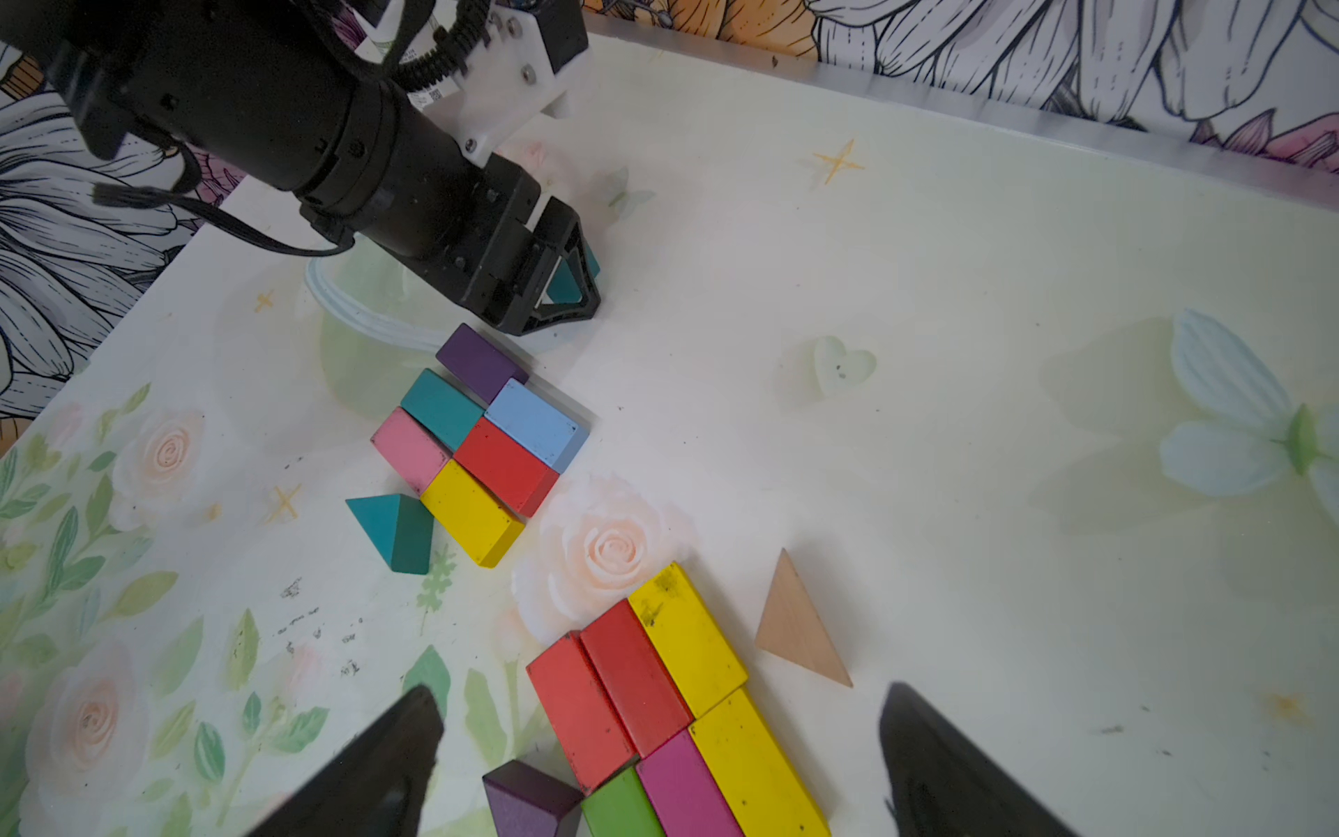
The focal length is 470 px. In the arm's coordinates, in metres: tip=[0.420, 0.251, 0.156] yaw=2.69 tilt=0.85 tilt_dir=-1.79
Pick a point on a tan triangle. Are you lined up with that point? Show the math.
Tan triangle: pixel (792, 635)
Where the gripper would land if it went straight down: (730, 663)
Offset right in the picture ≈ 0.028 m
Offset up in the picture ≈ 0.011 m
Picture right, in the arm's axes = (cos(yaw), sin(yaw)) = (cos(2.69), sin(2.69)) = (-0.900, 0.436)
Picture up, in the arm's axes = (-sin(yaw), cos(yaw)) = (-0.436, -0.900)
Move = offset right · picture right + offset up · picture up = 0.028 · (-0.900, 0.436) + 0.011 · (-0.436, -0.900) = (-0.030, 0.002) m
New position = tip + move = (0.420, 0.251) + (-0.030, 0.002) = (0.390, 0.253) m
Distance to move = √((-0.030)² + 0.002²) = 0.030 m
Lined up (within 0.02 m)? 0.030 ≥ 0.02, so no
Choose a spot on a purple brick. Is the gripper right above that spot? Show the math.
Purple brick: pixel (471, 358)
Where the gripper would land if it went straight down: (730, 663)
Offset right in the picture ≈ -0.158 m
Offset up in the picture ≈ 0.162 m
Picture right, in the arm's axes = (cos(yaw), sin(yaw)) = (cos(2.69), sin(2.69)) = (-0.900, 0.436)
Picture up, in the arm's axes = (-sin(yaw), cos(yaw)) = (-0.436, -0.900)
Move = offset right · picture right + offset up · picture up = -0.158 · (-0.900, 0.436) + 0.162 · (-0.436, -0.900) = (0.072, -0.215) m
New position = tip + move = (0.420, 0.251) + (0.072, -0.215) = (0.492, 0.036) m
Distance to move = √(0.072² + (-0.215)²) = 0.227 m
Lined up (within 0.02 m)? 0.227 ≥ 0.02, so no
